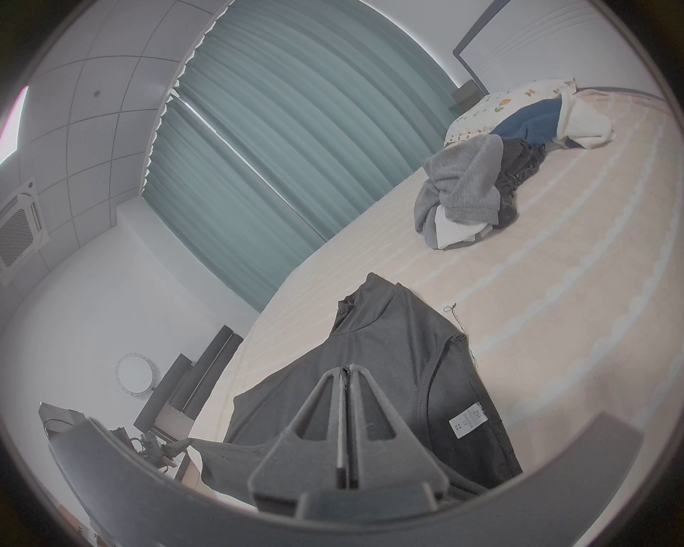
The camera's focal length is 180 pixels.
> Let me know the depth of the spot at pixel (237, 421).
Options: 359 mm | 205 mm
359 mm
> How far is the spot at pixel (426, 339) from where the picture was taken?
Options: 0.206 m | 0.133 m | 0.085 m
0.206 m
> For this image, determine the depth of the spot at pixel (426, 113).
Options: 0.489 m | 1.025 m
1.025 m
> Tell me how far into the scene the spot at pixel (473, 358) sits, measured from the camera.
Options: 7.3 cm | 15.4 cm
15.4 cm
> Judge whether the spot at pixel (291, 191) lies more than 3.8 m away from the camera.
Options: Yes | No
No
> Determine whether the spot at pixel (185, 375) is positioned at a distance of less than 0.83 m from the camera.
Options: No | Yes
No
